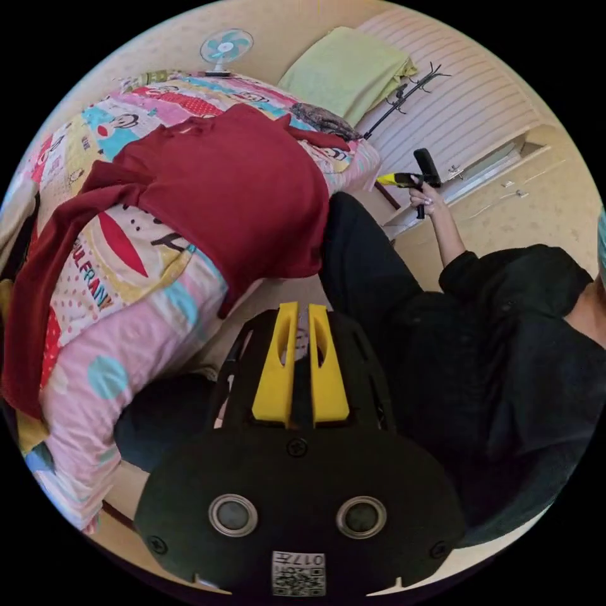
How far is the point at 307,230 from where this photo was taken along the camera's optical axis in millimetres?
485

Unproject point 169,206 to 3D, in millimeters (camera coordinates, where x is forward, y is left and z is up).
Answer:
(230, 246, 186)

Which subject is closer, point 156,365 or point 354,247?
point 156,365

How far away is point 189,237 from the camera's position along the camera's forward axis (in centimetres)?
25.0

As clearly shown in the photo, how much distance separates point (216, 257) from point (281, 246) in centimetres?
17.9

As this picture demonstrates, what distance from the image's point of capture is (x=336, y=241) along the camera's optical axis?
1.746 ft

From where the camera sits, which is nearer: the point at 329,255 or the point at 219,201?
the point at 219,201

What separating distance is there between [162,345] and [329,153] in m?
0.880

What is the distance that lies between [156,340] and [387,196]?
3.726 m

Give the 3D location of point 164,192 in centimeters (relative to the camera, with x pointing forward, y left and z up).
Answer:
(22.3, 26.4, 21.8)

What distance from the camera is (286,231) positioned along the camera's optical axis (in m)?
0.409

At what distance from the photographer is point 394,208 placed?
109.59 inches

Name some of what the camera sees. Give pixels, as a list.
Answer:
- little fan (226,47)
- bed (119,315)
- coat stand (404,95)
- green towel (344,69)
- red shirt (239,183)

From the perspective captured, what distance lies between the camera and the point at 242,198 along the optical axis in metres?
0.310

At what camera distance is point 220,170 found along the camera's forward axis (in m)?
0.281

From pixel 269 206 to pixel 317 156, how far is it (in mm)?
417

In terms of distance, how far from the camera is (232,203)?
0.299 m

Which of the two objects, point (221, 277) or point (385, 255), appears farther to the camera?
point (385, 255)
